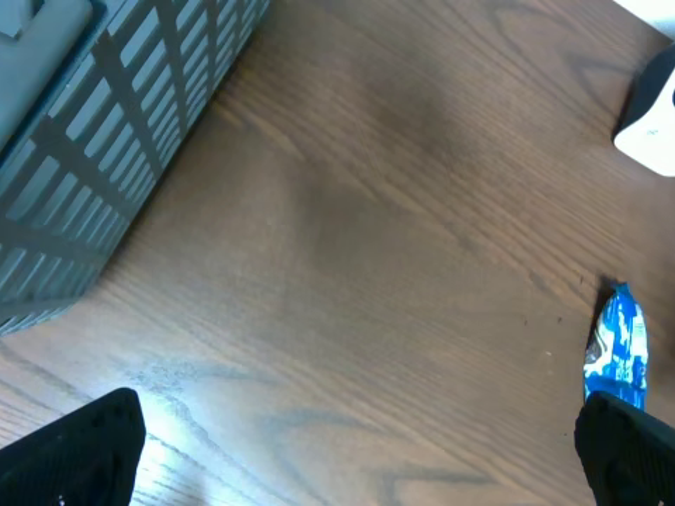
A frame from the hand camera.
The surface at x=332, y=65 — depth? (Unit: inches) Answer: Approximately 17.1 inches.
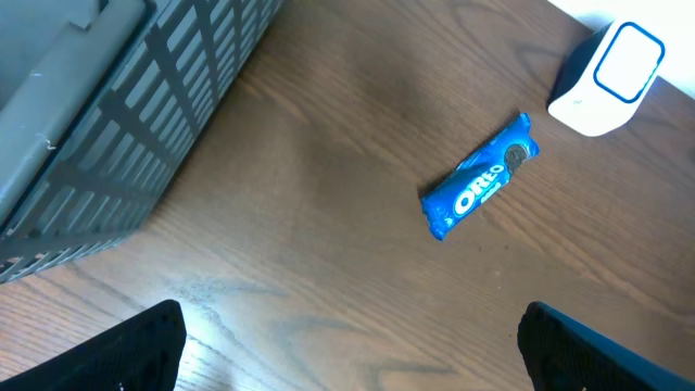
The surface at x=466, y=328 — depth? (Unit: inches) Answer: Approximately 16.7 inches.
